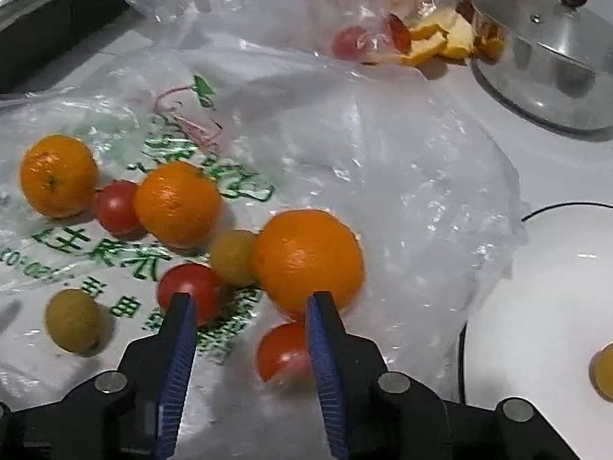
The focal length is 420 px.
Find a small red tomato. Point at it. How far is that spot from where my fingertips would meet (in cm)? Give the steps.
Where the fingertips would meet: pixel (253, 308), depth ≈ 12.9 cm
Small red tomato: pixel (198, 281), depth ≈ 16.1 cm
Forward = object depth − fingertip depth = 16.1 − 12.9 = 3.2 cm
Right of the fingertips ≈ -2.2 cm
Down from the fingertips ≈ -0.2 cm
Distance = √(forward² + right² + down²) = √(3.2² + (-2.2)² + (-0.2)²) = 3.9 cm
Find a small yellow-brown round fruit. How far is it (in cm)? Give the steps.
Position in the image: (232, 250)
Edge pixels: (231, 286), (232, 230)
Size in the image = √((232 − 231)² + (286 − 230)²) = 56 px
Physical size ≈ 2.4 cm
Depth = focal length × physical size / size in the image = 420 × 2.4 / 56 = 18.0 cm
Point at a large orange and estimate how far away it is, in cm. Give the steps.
Position in the image: (304, 253)
Edge pixels: (254, 274), (360, 248)
Size in the image = √((360 − 254)² + (274 − 248)²) = 109 px
Physical size ≈ 4.0 cm
Depth = focal length × physical size / size in the image = 420 × 4.0 / 109 = 15.4 cm
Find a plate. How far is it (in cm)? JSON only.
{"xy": [594, 277], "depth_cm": 15.2}
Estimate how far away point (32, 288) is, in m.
0.19
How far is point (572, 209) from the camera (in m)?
0.16
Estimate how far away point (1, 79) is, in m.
0.32
